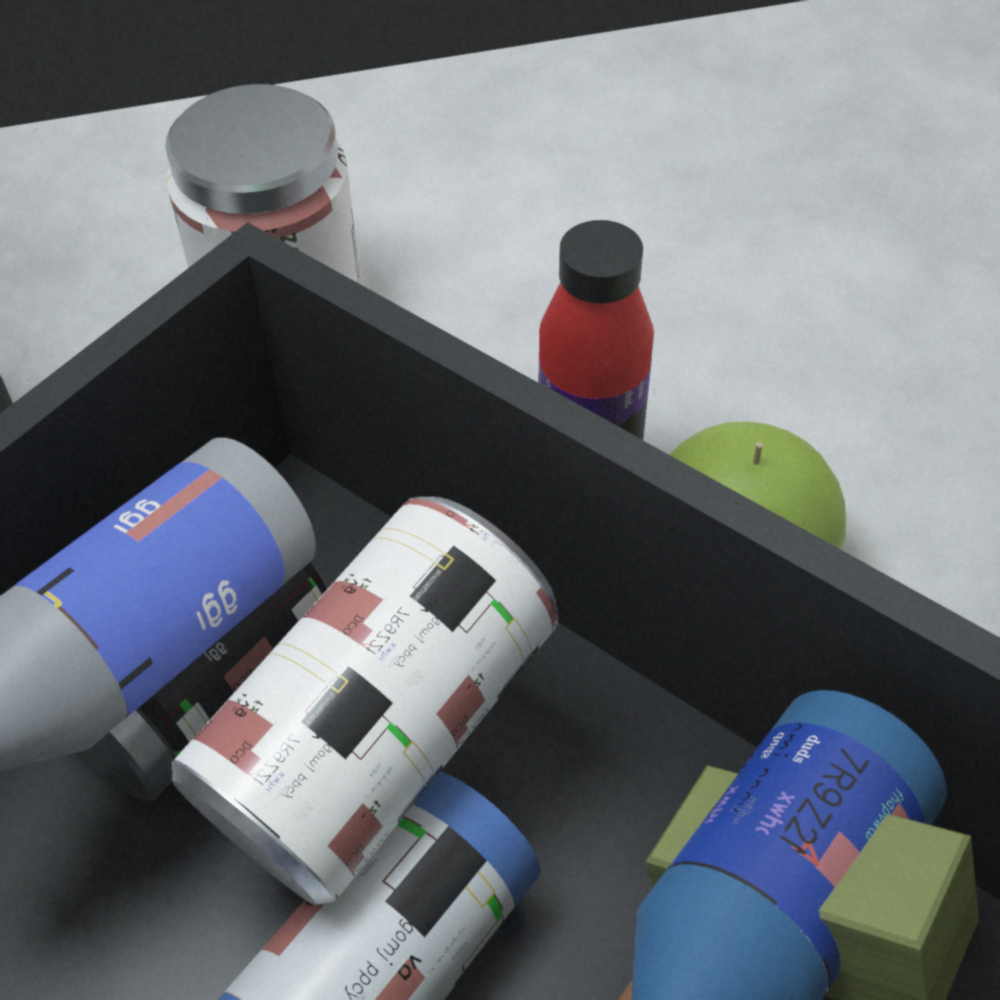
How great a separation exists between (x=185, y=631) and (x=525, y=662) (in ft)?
0.359

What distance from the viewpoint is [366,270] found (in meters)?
0.691

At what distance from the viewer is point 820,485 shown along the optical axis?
0.521 m

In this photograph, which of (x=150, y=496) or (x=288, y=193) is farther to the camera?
(x=288, y=193)

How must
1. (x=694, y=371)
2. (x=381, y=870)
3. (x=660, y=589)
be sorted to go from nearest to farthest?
(x=381, y=870), (x=660, y=589), (x=694, y=371)

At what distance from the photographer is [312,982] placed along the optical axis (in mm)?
418

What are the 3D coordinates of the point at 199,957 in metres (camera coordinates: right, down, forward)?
(-0.103, 0.158, 0.479)

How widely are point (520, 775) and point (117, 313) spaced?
1.033ft

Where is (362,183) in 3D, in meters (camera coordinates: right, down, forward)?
(-0.072, -0.167, 0.732)

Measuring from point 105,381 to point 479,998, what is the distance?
9.82 inches

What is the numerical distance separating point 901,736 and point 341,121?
493 mm

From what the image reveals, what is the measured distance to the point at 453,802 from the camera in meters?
0.454

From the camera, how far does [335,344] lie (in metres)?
0.526

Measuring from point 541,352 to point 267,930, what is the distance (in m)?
0.232

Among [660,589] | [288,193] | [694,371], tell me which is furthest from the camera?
[694,371]

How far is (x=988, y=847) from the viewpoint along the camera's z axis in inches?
18.48

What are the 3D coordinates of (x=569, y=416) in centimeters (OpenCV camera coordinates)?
(2.4, -2.8, 47.2)

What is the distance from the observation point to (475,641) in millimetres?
432

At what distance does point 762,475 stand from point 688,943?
0.647ft

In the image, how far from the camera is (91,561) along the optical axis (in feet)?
1.411

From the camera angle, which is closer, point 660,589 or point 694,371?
point 660,589

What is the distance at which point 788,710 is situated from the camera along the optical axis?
1.432ft
